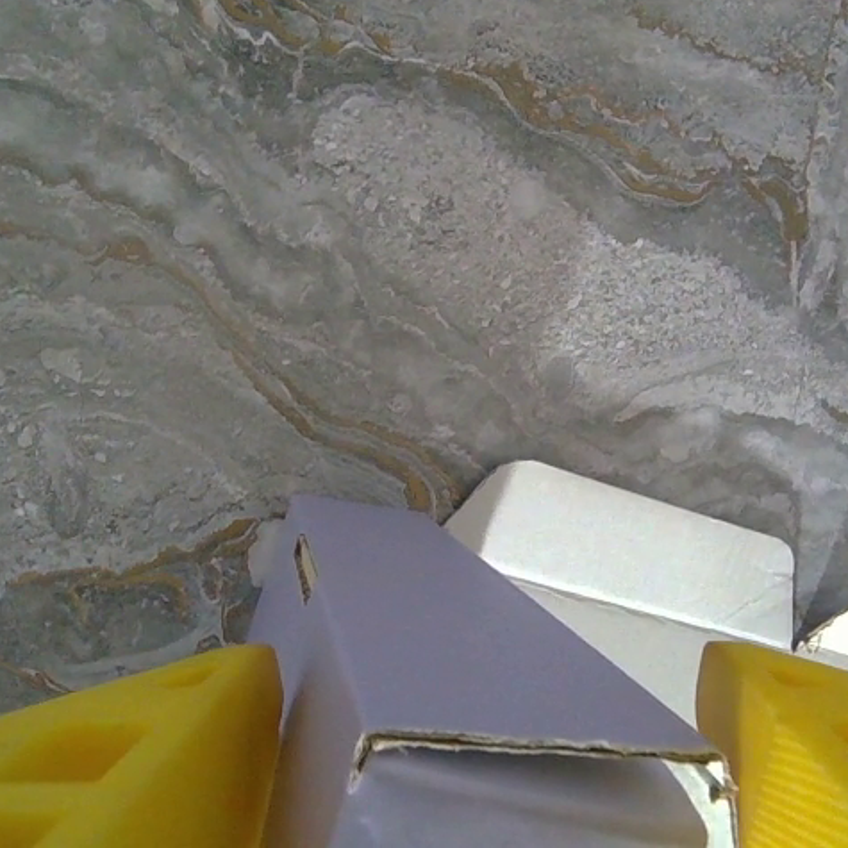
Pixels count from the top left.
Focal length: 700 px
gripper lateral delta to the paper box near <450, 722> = Left: 0.4 centimeters
